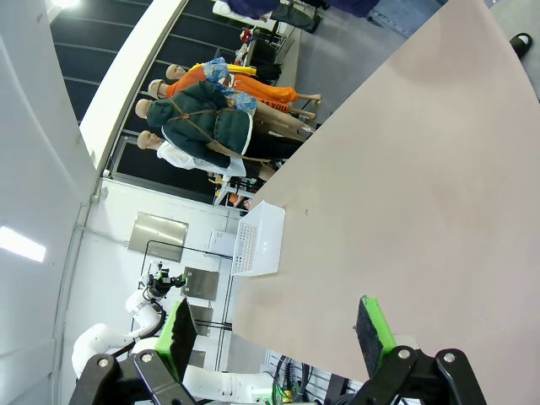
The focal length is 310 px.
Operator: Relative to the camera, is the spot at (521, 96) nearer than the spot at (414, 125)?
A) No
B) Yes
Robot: B)
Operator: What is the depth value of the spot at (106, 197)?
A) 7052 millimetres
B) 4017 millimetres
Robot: B)
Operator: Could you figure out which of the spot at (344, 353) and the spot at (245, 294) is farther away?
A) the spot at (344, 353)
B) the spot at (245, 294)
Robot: B)
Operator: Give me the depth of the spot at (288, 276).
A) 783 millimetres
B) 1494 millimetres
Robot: A)
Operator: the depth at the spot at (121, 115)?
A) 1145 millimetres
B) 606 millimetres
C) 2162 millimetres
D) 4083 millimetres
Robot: D)
